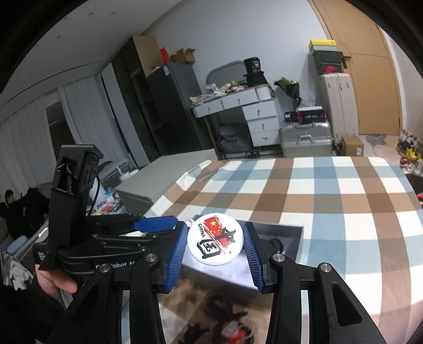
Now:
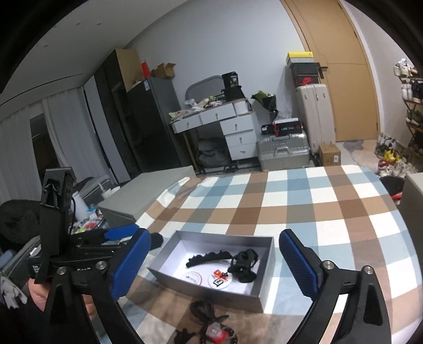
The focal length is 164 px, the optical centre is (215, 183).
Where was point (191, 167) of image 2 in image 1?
[213, 150]
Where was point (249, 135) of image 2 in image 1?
[272, 121]
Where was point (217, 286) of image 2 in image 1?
[238, 279]
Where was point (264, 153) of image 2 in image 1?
[286, 140]
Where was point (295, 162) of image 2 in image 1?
[318, 152]
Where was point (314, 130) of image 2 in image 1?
[337, 121]
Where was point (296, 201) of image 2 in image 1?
[323, 190]
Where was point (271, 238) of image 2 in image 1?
[301, 228]
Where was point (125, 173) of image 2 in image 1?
[144, 157]
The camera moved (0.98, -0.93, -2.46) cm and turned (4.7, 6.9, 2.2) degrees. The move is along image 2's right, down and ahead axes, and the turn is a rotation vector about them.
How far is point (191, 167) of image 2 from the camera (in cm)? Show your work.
In image 1: (213, 150)
Lens distortion: small
Corrected for the turn = (213, 150) rotated by (-4.7, -6.9, -2.2) degrees = (192, 164)
Disparity in y = 164 - 167 = -3 px, too small to triangulate
Depth ≈ 71.4 cm
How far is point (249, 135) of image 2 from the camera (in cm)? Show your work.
In image 1: (272, 121)
Lens distortion: too large to triangulate
Depth ≈ 161.5 cm
